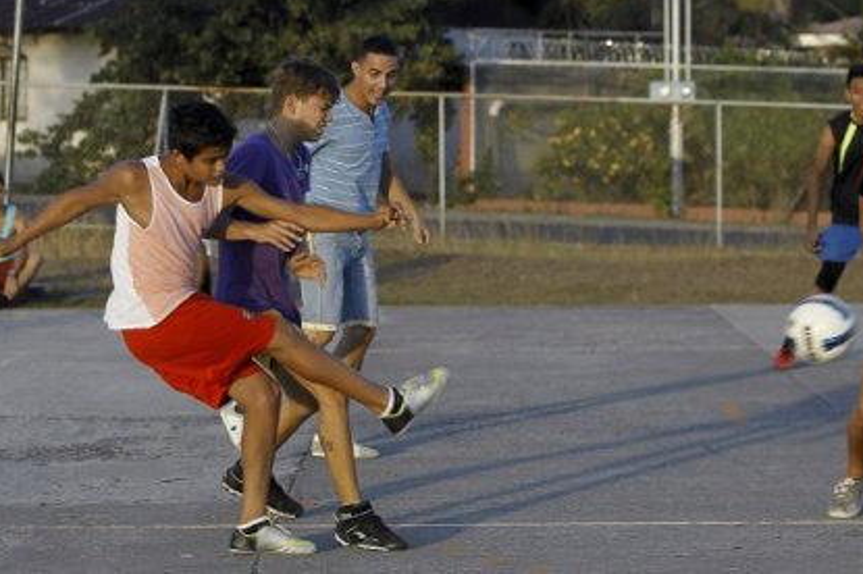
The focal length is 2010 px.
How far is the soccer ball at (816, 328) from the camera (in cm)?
784.8
